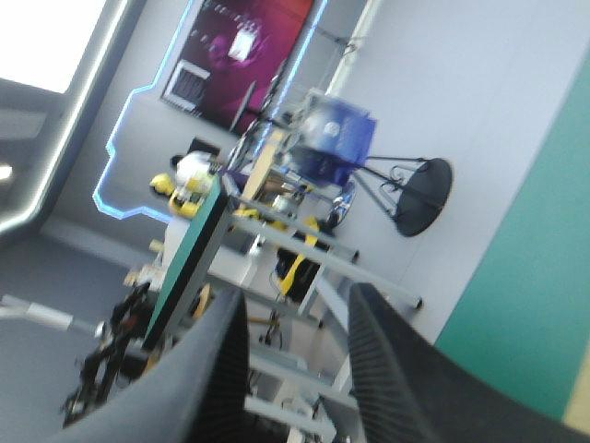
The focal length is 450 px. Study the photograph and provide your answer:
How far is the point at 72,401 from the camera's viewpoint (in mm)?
1658

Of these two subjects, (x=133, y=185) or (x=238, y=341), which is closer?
(x=238, y=341)

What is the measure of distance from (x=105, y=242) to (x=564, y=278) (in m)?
4.402

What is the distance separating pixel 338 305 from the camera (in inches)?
84.62

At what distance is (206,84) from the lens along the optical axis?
4.306m

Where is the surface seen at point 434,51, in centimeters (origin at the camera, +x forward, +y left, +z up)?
(270.8, -84.5, 87.1)

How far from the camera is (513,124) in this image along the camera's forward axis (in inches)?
68.83

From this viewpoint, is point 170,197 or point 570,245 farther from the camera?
point 170,197

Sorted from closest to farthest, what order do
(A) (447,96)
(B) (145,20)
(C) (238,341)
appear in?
1. (C) (238,341)
2. (A) (447,96)
3. (B) (145,20)

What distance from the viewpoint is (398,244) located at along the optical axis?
2.145 metres

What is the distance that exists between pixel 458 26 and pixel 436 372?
281.9 centimetres

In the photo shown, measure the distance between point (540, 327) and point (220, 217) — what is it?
125.3 cm

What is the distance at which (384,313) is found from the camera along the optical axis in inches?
3.86

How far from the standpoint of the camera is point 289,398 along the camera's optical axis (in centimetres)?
205.1

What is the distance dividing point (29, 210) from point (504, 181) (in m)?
3.994

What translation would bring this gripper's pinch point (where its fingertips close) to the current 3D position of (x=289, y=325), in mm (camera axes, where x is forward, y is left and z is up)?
(2797, 11, -778)

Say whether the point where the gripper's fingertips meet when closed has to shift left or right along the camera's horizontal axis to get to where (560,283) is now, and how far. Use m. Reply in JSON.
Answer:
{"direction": "right", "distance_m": 0.277}

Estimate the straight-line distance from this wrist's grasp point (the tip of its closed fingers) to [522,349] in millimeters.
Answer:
460

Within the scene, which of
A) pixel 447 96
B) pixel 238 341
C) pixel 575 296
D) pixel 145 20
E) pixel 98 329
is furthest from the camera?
pixel 145 20

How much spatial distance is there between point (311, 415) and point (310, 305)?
0.748 m

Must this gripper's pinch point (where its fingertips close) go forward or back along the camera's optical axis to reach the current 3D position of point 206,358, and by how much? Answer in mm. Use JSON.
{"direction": "back", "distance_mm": 38}

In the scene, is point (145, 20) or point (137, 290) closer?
point (137, 290)

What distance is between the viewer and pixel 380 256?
226.6 cm

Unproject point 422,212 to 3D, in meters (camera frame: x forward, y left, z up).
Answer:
(2.021, -0.581, -0.062)

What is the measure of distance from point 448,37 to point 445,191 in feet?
3.819

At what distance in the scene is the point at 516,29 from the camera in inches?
79.11

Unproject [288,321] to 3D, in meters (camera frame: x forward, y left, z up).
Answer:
(2.982, 0.021, -0.804)
